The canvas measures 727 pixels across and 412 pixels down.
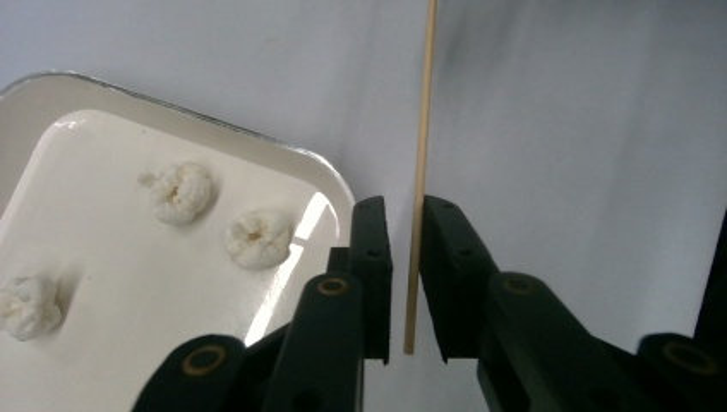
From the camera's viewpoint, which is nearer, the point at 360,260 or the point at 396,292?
the point at 360,260

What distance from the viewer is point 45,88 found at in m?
0.142

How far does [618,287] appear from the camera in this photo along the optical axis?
136 millimetres

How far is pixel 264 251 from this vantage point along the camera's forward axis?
0.445 ft

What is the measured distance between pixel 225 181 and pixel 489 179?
103 millimetres

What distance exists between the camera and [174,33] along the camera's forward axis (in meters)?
0.160

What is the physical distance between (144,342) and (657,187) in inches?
8.02

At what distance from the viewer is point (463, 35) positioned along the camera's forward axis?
15.2cm

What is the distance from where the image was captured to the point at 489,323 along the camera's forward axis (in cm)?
6.8

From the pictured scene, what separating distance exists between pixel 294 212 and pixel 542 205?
3.75 inches

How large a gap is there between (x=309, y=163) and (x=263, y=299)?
0.054 m

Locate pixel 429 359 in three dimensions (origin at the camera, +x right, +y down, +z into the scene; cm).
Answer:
(2.4, 5.7, 13.7)

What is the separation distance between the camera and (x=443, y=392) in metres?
0.135

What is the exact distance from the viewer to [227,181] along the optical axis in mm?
147

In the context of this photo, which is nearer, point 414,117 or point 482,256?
point 482,256

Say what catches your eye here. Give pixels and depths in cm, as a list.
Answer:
- white rounded rectangular tray (52, 103): 14.8 cm

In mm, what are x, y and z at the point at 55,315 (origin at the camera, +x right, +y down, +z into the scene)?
(-116, 41, 139)
